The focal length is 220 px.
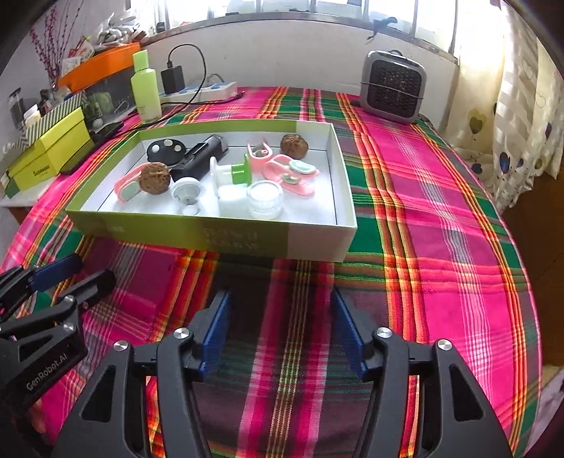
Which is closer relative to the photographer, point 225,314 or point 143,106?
point 225,314

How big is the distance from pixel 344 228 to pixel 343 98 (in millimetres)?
422

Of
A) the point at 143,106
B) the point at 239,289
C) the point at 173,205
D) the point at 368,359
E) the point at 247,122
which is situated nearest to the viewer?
the point at 368,359

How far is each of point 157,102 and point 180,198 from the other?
30.4 cm

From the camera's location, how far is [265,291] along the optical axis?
127 millimetres

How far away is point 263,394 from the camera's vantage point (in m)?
0.090

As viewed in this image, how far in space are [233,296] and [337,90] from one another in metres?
0.592

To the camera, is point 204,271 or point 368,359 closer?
point 368,359

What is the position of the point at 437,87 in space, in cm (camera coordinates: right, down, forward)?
(46.0, -43.5, 39.2)

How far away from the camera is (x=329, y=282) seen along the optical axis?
0.131 m

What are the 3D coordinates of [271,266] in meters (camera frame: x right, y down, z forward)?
(-0.005, 0.019, 0.138)

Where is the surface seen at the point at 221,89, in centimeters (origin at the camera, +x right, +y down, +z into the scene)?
(-11.9, -29.8, 35.4)

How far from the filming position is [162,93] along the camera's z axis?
1.313 feet

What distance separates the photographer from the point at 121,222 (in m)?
0.125

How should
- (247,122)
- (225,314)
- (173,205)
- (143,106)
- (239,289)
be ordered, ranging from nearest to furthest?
(225,314) < (239,289) < (173,205) < (247,122) < (143,106)

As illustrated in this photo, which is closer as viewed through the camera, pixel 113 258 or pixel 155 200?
pixel 113 258

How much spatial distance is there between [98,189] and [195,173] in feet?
0.378

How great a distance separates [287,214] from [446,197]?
0.604 ft

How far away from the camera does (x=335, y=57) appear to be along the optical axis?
0.409m

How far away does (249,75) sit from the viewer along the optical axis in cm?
47.3

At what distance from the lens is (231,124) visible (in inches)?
8.13

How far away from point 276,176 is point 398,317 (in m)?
0.142

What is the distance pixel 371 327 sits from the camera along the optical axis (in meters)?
0.078
